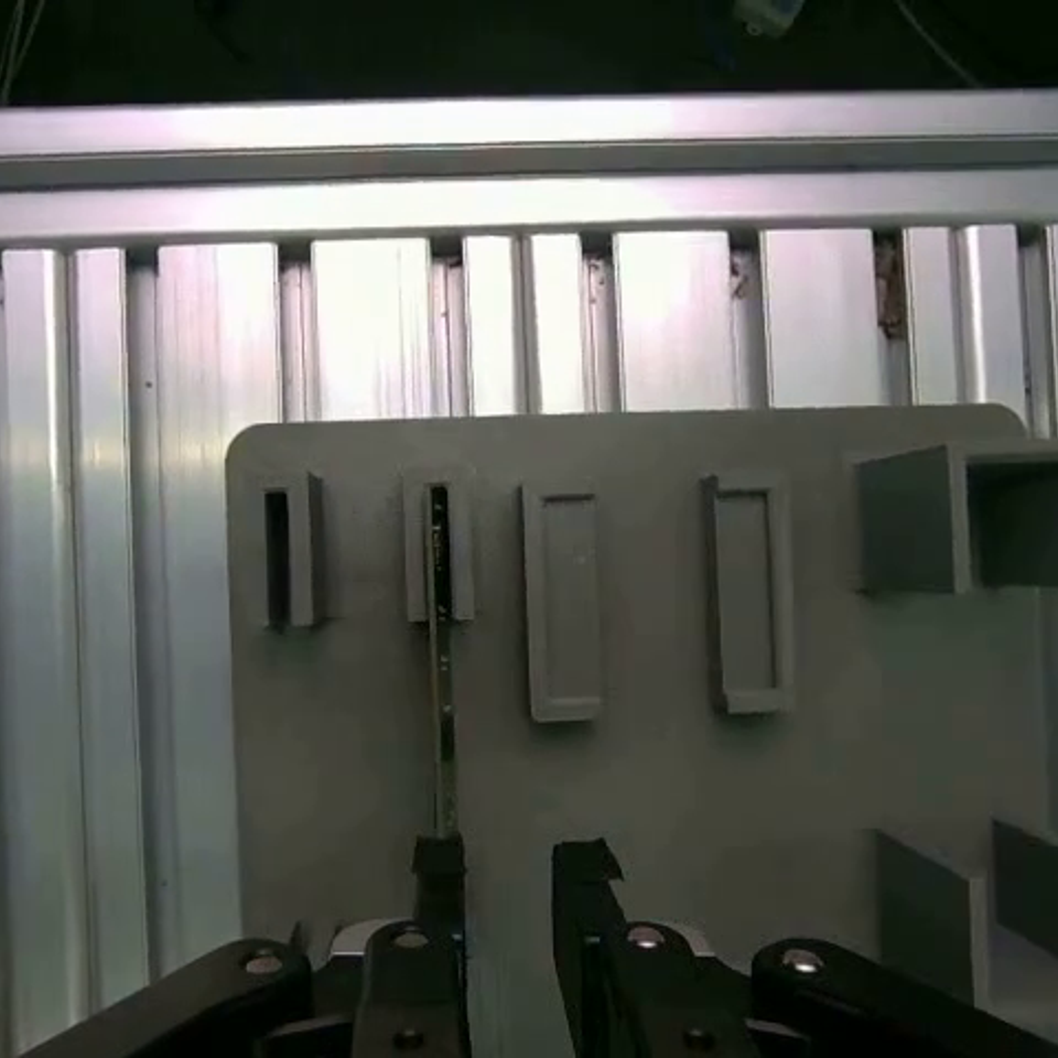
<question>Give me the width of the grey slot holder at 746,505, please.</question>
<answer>About 20 millimeters</answer>
